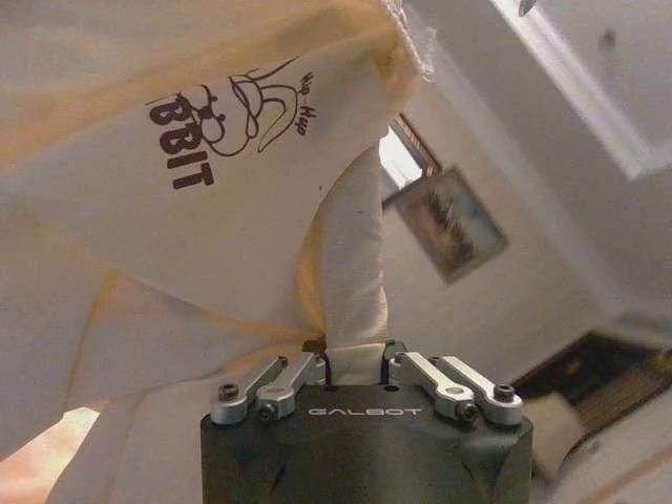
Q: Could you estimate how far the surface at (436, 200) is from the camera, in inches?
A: 140.4 inches
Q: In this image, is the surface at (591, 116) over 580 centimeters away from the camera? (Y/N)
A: N
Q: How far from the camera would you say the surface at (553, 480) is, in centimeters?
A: 201.8 centimeters
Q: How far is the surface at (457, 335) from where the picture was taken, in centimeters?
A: 352.4 centimeters
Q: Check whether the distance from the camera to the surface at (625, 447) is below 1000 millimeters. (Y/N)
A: N
